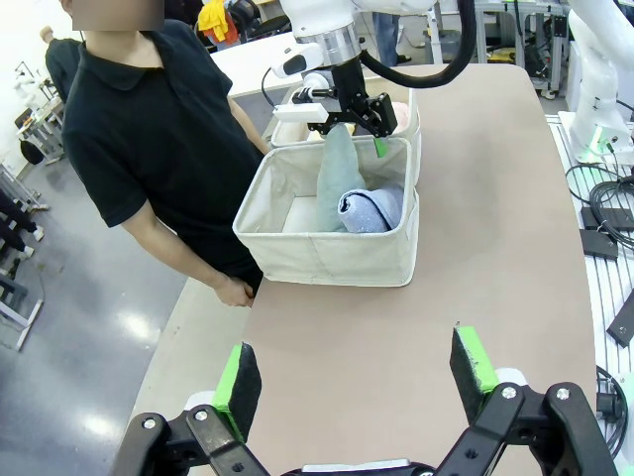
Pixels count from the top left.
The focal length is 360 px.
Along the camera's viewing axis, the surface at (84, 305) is 212.9 cm out.
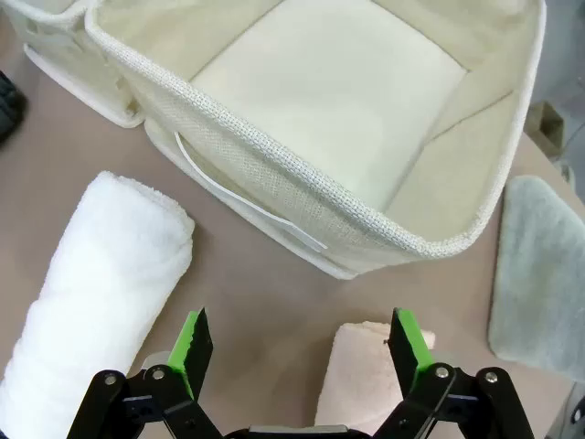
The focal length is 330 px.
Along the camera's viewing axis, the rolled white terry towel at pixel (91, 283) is 16.4 cm out.
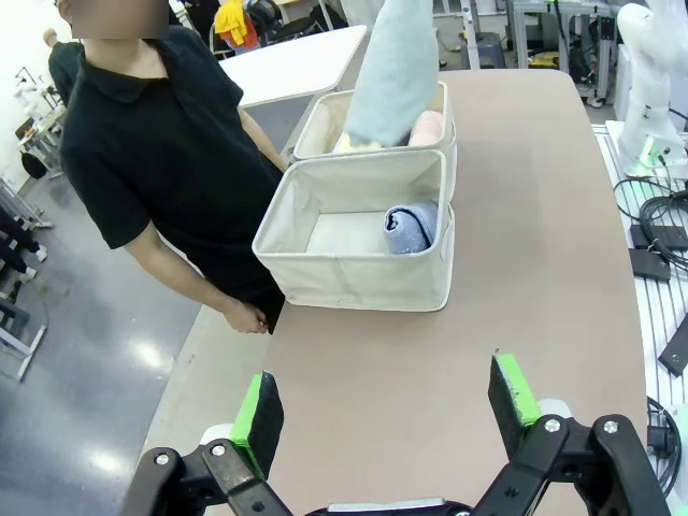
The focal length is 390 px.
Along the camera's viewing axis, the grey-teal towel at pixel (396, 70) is 44.4 cm out.
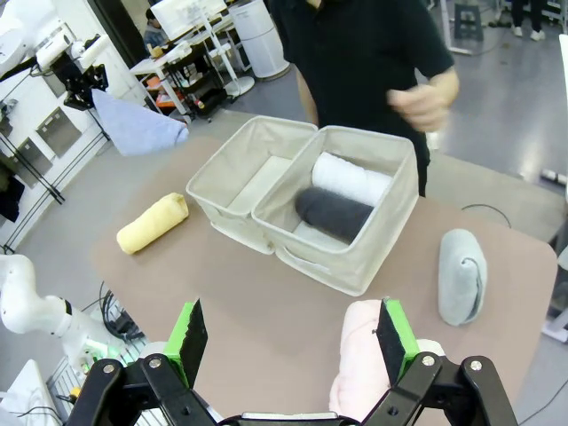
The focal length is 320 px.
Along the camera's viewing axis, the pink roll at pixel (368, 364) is 43.5 cm out.
